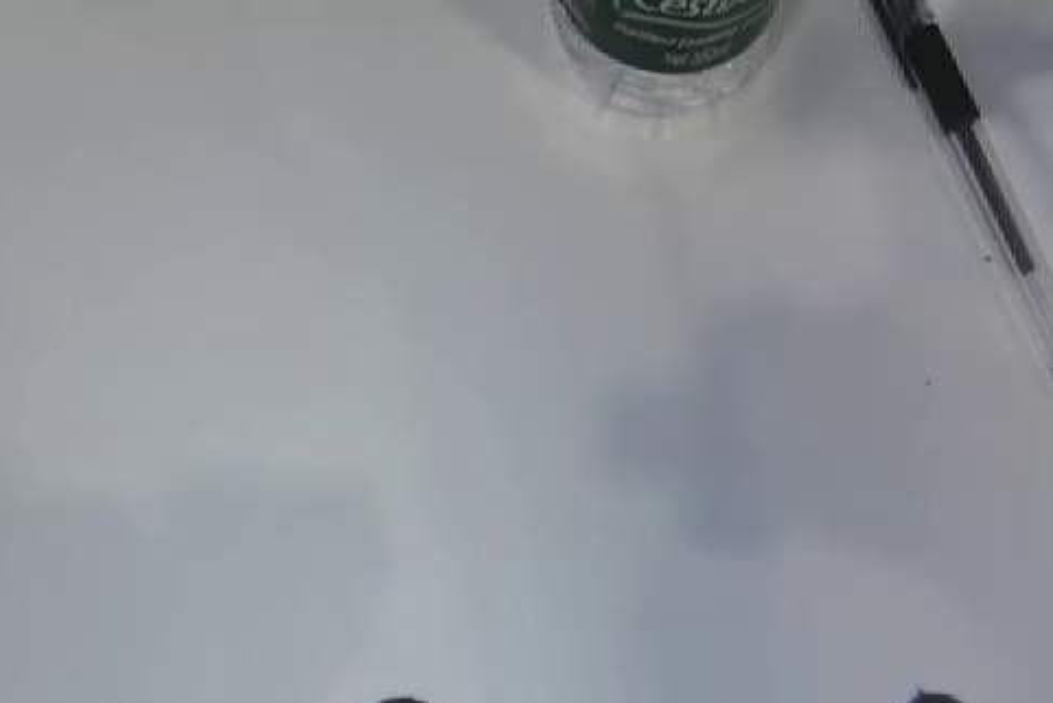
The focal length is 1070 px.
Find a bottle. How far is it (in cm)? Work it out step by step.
Location: (651, 55)
Edges: (572, 58), (762, 58)
Apparent size = 762 - 572 = 190 px
True size: about 5.1 cm
Distance from the camera = focal length * true size / apparent size = 1070 * 5.1 / 190 = 28.7 cm
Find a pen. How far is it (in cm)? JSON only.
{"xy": [918, 44], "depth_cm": 30.4}
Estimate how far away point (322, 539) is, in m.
0.280
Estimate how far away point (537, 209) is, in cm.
29.6
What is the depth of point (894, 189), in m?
0.304
